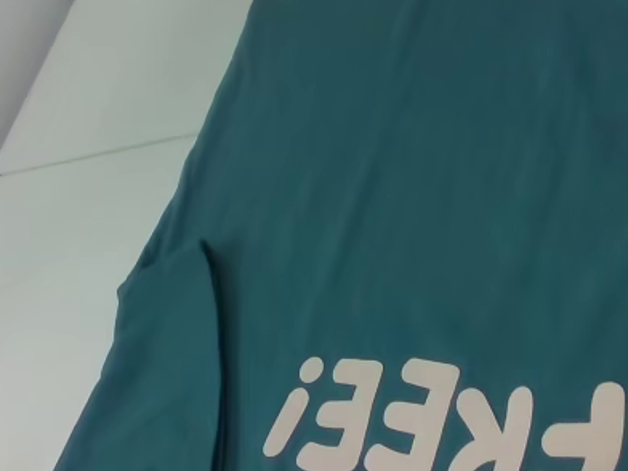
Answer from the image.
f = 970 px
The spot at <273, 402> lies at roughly 48 centimetres from the camera.
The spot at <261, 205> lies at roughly 57 centimetres from the camera.
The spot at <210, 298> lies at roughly 55 centimetres from the camera.
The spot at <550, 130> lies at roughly 44 centimetres from the camera.
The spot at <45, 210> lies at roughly 78 centimetres from the camera.
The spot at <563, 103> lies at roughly 45 centimetres from the camera.
